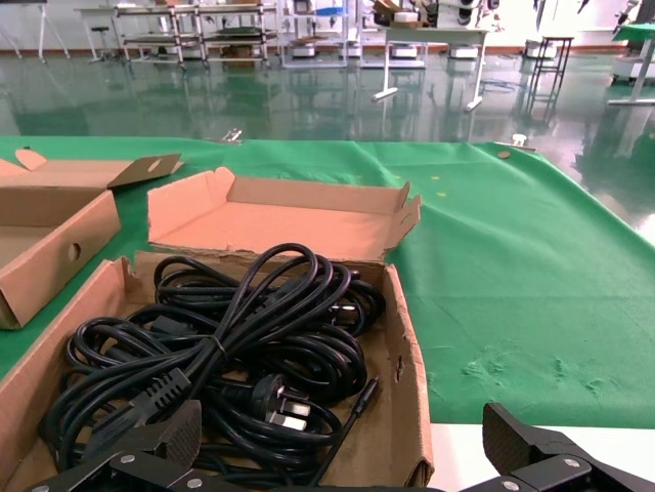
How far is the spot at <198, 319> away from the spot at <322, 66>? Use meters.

4.823

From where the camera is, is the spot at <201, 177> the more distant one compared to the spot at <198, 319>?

Yes.

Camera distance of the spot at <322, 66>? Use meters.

4.622

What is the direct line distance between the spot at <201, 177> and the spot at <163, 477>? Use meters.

0.432

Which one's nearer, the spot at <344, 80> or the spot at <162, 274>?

spot at <162, 274>

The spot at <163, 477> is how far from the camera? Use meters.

0.091

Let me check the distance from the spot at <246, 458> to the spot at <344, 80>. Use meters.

4.282

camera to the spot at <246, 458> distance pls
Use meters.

0.236

